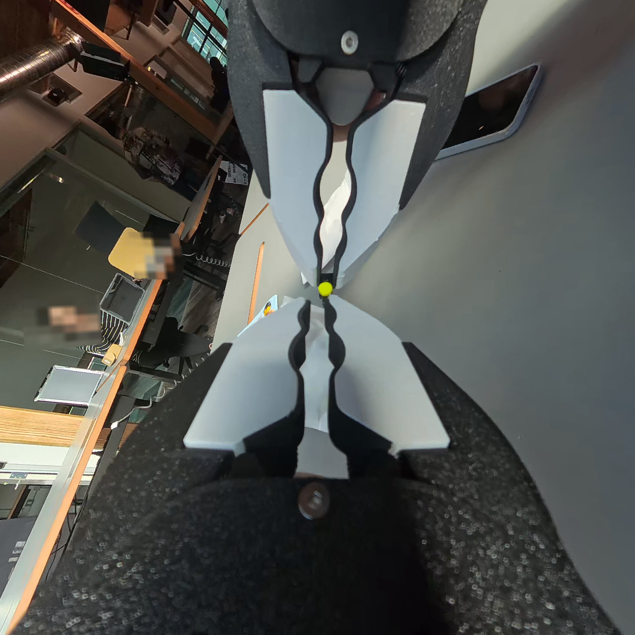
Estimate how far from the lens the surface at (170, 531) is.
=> From the lens, the surface at (170, 531) is about 4.6 cm away.
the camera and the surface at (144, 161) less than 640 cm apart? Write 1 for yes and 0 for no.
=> 1
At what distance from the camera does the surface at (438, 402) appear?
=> In camera coordinates, the surface at (438, 402) has a depth of 7.3 cm.
